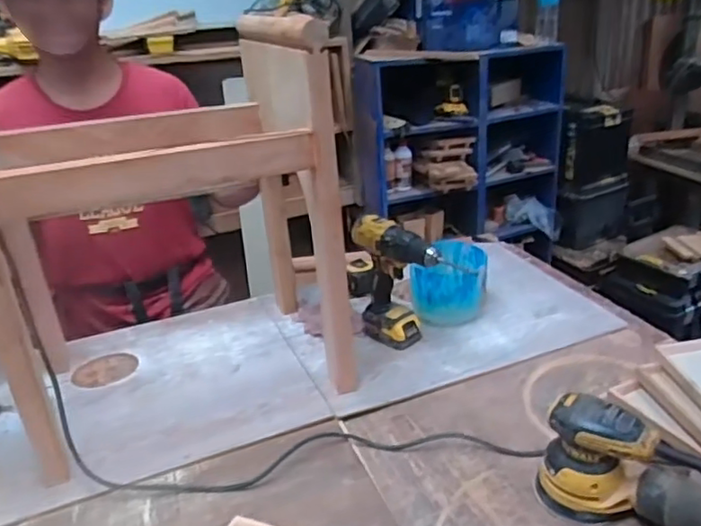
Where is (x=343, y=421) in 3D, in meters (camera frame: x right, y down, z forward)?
(-0.009, 0.247, 0.970)

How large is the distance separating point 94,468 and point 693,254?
233.7 centimetres

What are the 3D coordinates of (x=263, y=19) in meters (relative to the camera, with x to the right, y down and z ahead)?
(-0.130, -0.370, 0.970)

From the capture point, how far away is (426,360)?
1.089 metres

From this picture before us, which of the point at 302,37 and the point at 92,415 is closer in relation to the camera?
the point at 302,37

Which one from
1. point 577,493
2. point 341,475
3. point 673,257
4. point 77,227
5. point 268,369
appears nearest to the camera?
point 577,493

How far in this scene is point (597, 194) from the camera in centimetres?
272.7

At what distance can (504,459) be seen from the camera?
0.858 m

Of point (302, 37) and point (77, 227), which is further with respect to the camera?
point (77, 227)

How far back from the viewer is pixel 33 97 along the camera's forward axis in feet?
4.203

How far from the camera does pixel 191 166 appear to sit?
0.821 metres

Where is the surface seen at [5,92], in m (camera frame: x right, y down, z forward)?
(-0.658, -0.327, 1.265)

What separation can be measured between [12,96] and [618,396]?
1.224 meters

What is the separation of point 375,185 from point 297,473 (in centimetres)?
152.9

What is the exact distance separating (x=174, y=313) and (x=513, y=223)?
1676 millimetres

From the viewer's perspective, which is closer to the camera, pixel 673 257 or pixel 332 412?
pixel 332 412

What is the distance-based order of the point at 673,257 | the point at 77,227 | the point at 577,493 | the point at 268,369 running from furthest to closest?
the point at 673,257, the point at 77,227, the point at 268,369, the point at 577,493

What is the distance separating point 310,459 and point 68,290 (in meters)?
0.759

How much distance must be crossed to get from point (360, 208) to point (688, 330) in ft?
4.731

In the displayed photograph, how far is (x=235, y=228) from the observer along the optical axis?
220.0 centimetres

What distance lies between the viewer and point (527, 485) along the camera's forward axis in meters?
0.816

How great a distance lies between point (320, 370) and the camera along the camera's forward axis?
1.086m

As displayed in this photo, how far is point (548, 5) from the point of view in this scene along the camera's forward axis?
234.3 centimetres
